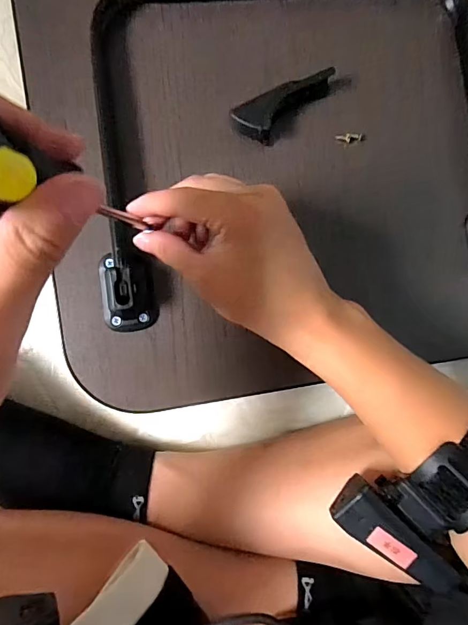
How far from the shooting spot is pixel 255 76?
345mm

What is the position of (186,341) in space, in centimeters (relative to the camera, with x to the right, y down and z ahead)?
(-3.7, 2.2, 33.3)

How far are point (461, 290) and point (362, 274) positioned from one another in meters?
0.084

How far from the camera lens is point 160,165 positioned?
0.336 meters

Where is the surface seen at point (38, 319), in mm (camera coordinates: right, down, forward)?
(-158, 5, 347)

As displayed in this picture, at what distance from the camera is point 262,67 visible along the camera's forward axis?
0.345 m

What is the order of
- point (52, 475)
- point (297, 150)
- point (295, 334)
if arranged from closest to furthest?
point (295, 334), point (52, 475), point (297, 150)

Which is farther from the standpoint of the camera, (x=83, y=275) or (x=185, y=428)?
(x=185, y=428)

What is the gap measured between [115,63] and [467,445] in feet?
1.163

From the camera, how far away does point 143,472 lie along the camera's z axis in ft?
1.034

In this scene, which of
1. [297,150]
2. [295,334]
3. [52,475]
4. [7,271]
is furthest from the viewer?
[297,150]

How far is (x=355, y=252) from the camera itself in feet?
1.204

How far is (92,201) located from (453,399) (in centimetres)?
20.5

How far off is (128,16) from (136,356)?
0.264 meters

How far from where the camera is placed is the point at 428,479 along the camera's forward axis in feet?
0.712

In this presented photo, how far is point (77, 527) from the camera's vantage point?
265 millimetres

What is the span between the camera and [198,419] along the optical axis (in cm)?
35.7

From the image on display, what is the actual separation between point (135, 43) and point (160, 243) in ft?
0.603

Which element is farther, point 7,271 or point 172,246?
point 172,246

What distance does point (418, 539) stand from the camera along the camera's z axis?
0.768ft

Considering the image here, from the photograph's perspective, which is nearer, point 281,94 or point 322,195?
point 281,94

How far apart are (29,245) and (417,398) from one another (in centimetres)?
19.8

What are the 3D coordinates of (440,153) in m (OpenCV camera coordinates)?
(0.172, -0.133, 0.356)
